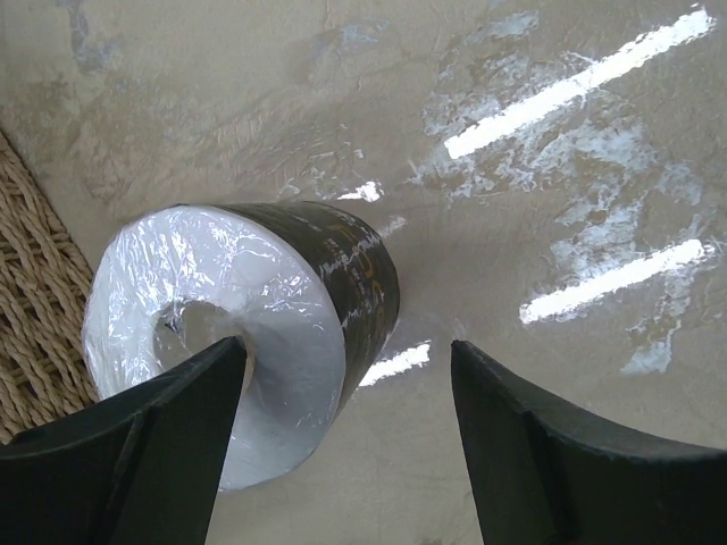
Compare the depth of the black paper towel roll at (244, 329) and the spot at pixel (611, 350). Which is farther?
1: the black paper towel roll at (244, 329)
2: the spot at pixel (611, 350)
2: the spot at pixel (611, 350)
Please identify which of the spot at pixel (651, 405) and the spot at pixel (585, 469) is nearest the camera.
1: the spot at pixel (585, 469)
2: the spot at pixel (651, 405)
1: the spot at pixel (585, 469)
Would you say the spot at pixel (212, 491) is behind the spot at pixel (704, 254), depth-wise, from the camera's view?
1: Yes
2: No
2: No
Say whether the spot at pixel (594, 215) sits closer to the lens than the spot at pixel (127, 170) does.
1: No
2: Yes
2: Yes
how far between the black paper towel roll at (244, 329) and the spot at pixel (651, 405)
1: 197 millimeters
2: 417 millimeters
1: 197 millimeters
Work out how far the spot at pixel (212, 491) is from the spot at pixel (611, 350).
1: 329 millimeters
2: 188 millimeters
2: 188 millimeters
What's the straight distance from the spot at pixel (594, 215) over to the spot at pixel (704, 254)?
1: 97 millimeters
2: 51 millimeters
2: 51 millimeters
